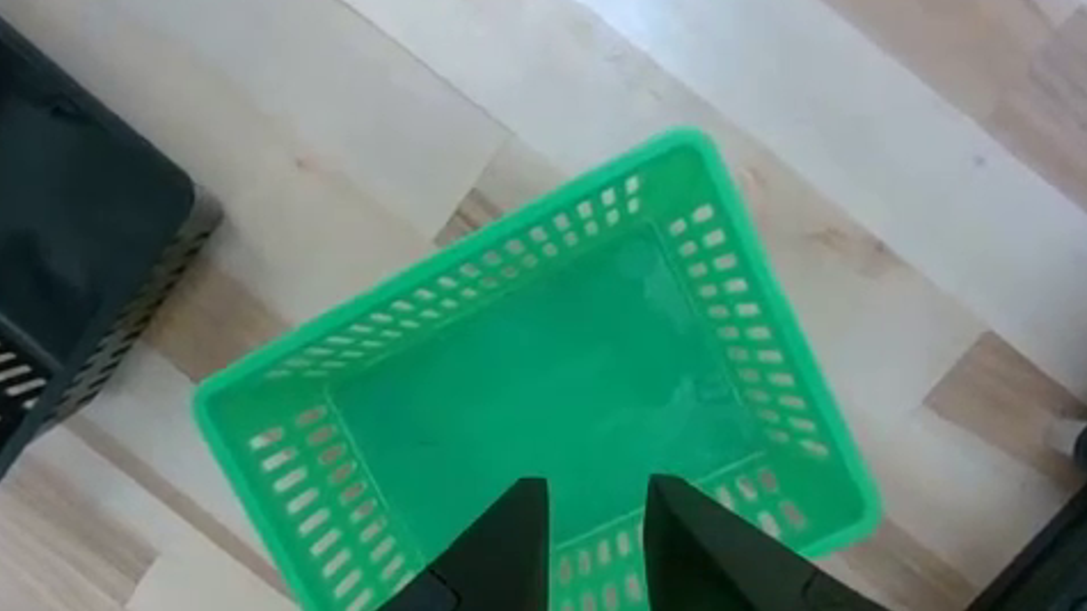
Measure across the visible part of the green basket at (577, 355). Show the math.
Physical size ≈ 14.9 cm
Opposite edges: (286, 573), (794, 319)
Size in the image = sqrt((794 - 286)^2 + (573 - 319)^2) = 568 px
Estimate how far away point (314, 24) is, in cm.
24.3
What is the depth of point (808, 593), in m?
0.069
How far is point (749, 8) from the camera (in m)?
0.230
